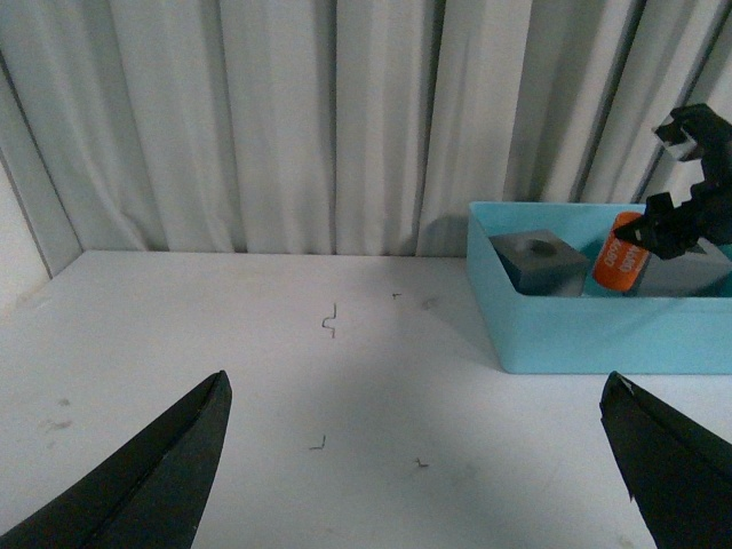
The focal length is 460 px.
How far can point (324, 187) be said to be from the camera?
632 mm

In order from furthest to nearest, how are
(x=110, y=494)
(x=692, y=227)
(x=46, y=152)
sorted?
1. (x=46, y=152)
2. (x=692, y=227)
3. (x=110, y=494)

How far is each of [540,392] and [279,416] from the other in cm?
26.0

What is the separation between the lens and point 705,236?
373mm

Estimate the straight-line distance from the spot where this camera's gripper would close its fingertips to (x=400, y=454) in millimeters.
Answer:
321

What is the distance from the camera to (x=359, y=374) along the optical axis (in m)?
0.480

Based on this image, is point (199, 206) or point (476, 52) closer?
point (476, 52)

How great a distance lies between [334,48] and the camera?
1.767 feet

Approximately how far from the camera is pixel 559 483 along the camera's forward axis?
37.1 centimetres

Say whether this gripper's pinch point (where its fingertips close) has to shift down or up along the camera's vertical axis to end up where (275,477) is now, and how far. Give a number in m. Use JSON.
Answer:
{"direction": "down", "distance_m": 0.140}

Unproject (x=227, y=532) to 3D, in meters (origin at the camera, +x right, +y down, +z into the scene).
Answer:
(-0.102, 0.185, 0.335)

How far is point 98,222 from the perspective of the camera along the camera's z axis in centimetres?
65.9

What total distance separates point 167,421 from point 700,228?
430 mm

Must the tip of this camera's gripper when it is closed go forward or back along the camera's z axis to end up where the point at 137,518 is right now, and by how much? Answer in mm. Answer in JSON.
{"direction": "back", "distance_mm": 35}

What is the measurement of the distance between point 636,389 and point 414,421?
0.352 m

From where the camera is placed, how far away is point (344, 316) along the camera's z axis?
0.564 meters

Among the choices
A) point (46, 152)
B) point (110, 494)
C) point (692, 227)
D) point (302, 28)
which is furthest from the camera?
point (46, 152)

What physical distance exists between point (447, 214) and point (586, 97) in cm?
22.2

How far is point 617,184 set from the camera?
61.6 centimetres

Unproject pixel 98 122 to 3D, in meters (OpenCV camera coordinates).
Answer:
(-0.341, -0.203, 0.579)

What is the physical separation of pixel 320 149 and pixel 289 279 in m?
0.180

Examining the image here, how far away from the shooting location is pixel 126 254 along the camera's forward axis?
68.8 centimetres

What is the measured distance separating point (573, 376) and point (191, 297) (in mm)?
466

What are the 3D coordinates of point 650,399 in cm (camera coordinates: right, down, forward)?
(5.5, 2.3, 8.8)

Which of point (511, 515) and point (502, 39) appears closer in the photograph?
point (511, 515)

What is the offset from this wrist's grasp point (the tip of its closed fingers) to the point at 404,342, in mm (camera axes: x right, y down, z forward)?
(35, 48, 422)
